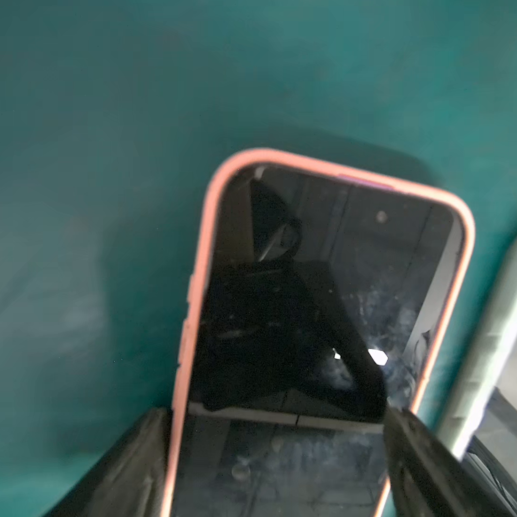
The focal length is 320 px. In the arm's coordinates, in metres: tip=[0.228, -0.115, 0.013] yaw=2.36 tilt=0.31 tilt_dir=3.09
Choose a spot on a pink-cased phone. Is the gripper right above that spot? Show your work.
Pink-cased phone: pixel (319, 278)
Going straight down, the gripper lands at: (279, 428)
Gap right in the image ≈ 0.011 m
Gap up in the image ≈ 0.044 m
Image right, in the arm's axes = (cos(yaw), sin(yaw)) = (cos(2.36), sin(2.36)) = (-0.710, 0.704)
Image up, in the arm's axes = (-sin(yaw), cos(yaw)) = (-0.704, -0.710)
Move = gap right · image right + gap up · image up = 0.011 · (-0.710, 0.704) + 0.044 · (-0.704, -0.710) = (-0.039, -0.023) m
New position = tip + move = (0.228, -0.115) + (-0.039, -0.023) = (0.189, -0.138) m
Length of the move = √((-0.039)² + (-0.023)²) = 0.045 m
Lined up (within 0.02 m)? 0.045 ≥ 0.02, so no
